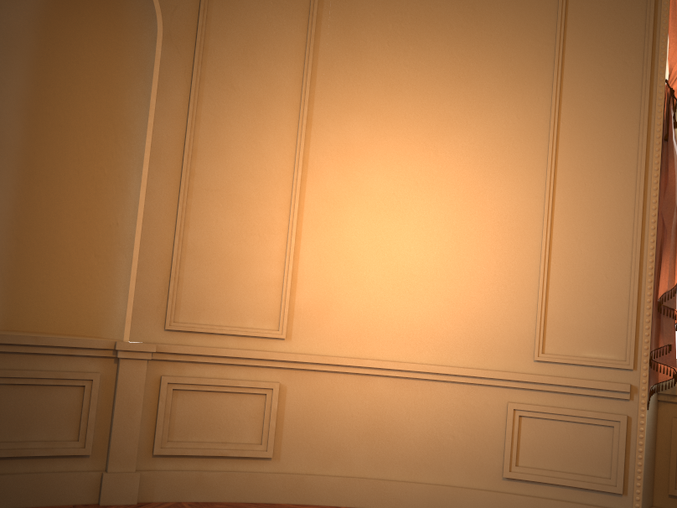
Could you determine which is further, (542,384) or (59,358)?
(542,384)

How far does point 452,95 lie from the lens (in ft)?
15.4

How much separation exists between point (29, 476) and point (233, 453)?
1.08 metres

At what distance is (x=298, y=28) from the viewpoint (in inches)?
184

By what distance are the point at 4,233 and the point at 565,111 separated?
11.1ft

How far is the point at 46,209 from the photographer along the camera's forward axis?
4496 mm

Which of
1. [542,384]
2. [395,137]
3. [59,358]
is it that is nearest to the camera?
[59,358]

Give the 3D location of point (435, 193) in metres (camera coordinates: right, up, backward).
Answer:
(0.61, 0.38, -4.63)

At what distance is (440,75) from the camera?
4706 mm

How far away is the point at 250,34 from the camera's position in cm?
460

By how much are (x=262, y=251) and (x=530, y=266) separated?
5.36 feet

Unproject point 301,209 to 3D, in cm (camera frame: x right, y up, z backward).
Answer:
(-23, 27, -459)

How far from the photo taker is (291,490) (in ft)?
14.5

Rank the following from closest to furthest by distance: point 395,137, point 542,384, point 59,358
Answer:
point 59,358, point 542,384, point 395,137

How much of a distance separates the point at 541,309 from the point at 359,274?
3.71 feet

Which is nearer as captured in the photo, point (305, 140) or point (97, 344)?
point (97, 344)

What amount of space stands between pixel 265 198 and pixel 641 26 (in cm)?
250

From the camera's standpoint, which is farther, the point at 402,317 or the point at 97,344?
the point at 402,317

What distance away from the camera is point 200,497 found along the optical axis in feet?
14.1

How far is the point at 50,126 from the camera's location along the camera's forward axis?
14.9 feet

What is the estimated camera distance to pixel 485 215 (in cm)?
458

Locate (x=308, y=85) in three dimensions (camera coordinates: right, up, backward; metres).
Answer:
(-0.18, 1.04, -4.64)

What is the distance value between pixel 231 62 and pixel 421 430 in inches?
98.8
